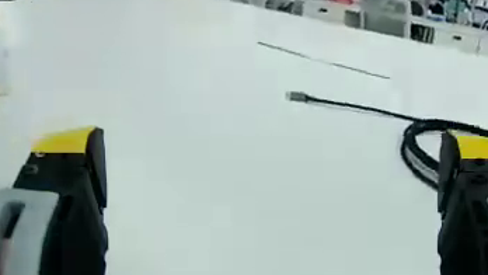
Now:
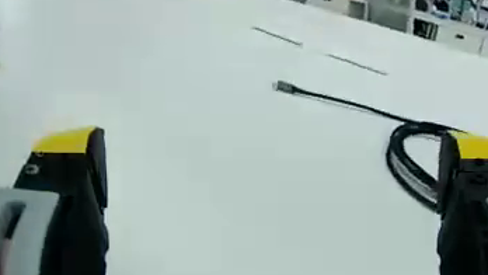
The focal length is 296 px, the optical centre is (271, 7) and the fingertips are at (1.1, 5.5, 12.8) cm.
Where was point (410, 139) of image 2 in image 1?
[421, 136]
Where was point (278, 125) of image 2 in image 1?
[283, 132]
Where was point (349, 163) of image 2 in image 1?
[358, 164]
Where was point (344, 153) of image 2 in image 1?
[352, 154]
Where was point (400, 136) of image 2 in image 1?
[412, 133]
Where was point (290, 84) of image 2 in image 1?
[303, 94]
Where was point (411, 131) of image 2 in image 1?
[420, 128]
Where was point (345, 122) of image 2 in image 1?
[353, 125]
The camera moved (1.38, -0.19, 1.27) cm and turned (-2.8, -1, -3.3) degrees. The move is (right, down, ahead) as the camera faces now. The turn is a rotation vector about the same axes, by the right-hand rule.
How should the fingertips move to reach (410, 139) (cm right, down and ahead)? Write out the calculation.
Match in image 1: (421, 136)
Lens distortion: too large to triangulate
Depth ≈ 27.2 cm
Right of the camera ≈ 15.0 cm
Down from the camera ≈ 14.3 cm
From the fingertips = (right, down, depth) − fingertips = (15.0, 14.3, 27.2) − (1.1, 5.5, 12.8) = (13.9, 8.8, 14.4) cm
Would the fingertips close on that exact spot? no
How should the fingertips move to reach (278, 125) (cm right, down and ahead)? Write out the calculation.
Match in image 1: (283, 132)
Lens distortion: too large to triangulate
Depth ≈ 26.6 cm
Right of the camera ≈ 0.6 cm
Down from the camera ≈ 11.3 cm
From the fingertips = (right, down, depth) − fingertips = (0.6, 11.3, 26.6) − (1.1, 5.5, 12.8) = (-0.5, 5.8, 13.8) cm
Would the fingertips close on that exact spot? no
